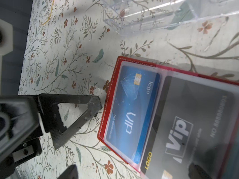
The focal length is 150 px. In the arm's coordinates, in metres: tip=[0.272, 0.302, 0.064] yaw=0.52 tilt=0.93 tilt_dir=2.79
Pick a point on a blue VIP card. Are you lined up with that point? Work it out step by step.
Blue VIP card: at (132, 114)
Where the gripper would land, going straight down: (164, 163)
Offset right in the picture: about -0.035 m
Offset up in the picture: about 0.037 m
Picture right, in the arm's axes = (cos(yaw), sin(yaw)) = (cos(0.52), sin(0.52)) = (0.868, 0.497)
Picture up, in the arm's axes = (-sin(yaw), cos(yaw)) = (-0.497, 0.868)
Move = offset right * picture right + offset up * picture up = -0.035 * (0.868, 0.497) + 0.037 * (-0.497, 0.868) = (-0.049, 0.015) m
Target = tip + move = (0.272, 0.302) + (-0.049, 0.015) = (0.223, 0.317) m
Length of the move = sqrt((-0.049)^2 + 0.015^2) = 0.051 m
Lined up (within 0.02 m)? 0.051 >= 0.02, so no
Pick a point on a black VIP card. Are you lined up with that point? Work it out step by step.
Black VIP card: at (183, 128)
Where the gripper would land, going straight down: (164, 163)
Offset right in the picture: about 0.017 m
Offset up in the picture: about 0.026 m
Picture right, in the arm's axes = (cos(yaw), sin(yaw)) = (cos(0.52), sin(0.52)) = (0.868, 0.497)
Picture up, in the arm's axes = (-sin(yaw), cos(yaw)) = (-0.497, 0.868)
Move = offset right * picture right + offset up * picture up = 0.017 * (0.868, 0.497) + 0.026 * (-0.497, 0.868) = (0.002, 0.031) m
Target = tip + move = (0.272, 0.302) + (0.002, 0.031) = (0.274, 0.333) m
Length of the move = sqrt(0.002^2 + 0.031^2) = 0.031 m
Lined up (within 0.02 m)? 0.031 >= 0.02, so no
